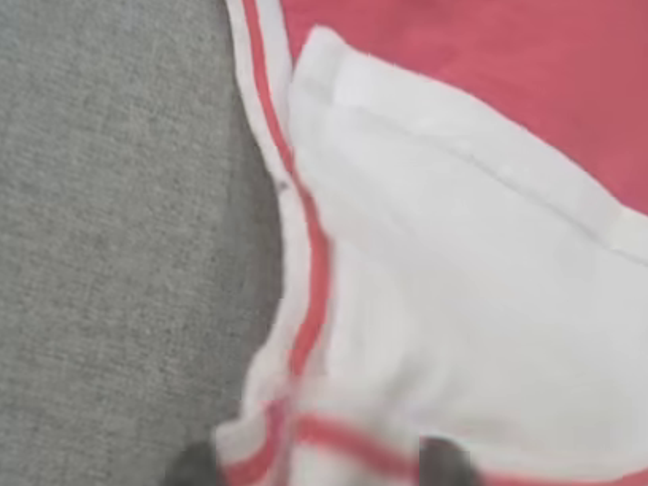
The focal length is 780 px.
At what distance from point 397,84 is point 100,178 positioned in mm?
84

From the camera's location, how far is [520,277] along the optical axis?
187 mm

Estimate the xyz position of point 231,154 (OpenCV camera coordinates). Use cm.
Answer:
(-2.0, -1.9, 17.7)

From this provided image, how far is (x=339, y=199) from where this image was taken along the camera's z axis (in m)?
0.17

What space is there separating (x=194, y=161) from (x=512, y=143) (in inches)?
3.48

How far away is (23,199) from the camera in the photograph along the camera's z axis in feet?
0.49

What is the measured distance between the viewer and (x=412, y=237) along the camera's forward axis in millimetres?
176

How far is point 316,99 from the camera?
0.19m

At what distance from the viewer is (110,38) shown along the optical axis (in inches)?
7.08

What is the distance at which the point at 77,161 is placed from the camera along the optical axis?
0.16 metres

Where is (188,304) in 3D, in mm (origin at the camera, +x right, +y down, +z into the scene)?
(-27, 12, 153)

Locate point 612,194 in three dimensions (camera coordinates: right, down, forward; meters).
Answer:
(0.082, -0.013, 0.229)

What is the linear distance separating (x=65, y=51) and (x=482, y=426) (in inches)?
4.61

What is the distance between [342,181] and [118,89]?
0.169 feet

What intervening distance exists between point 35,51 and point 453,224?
9.8cm

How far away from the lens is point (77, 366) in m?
0.14

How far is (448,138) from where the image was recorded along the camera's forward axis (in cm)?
20.4
